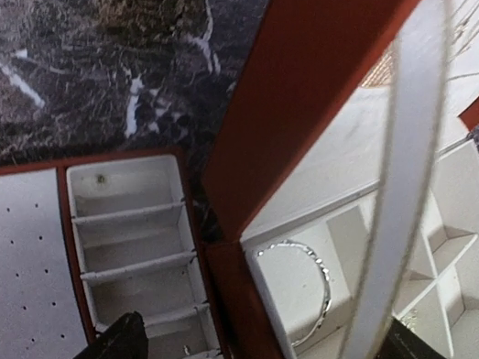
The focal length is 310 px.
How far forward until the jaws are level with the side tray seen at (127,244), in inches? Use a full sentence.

Moving straight along its axis, the tool tip reaches the level of the side tray seen at (127,244) after 2.1 in.

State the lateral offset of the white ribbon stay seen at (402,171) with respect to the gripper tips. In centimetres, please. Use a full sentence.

The side offset from the fingertips to the white ribbon stay seen at (402,171) works out to 2.4 cm to the right.

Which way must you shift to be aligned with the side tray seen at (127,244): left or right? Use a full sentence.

The side of the gripper that the side tray seen at (127,244) is on is the left.

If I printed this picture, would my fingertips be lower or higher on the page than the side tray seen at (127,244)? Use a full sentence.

In the picture, the fingertips appear lower than the side tray seen at (127,244).

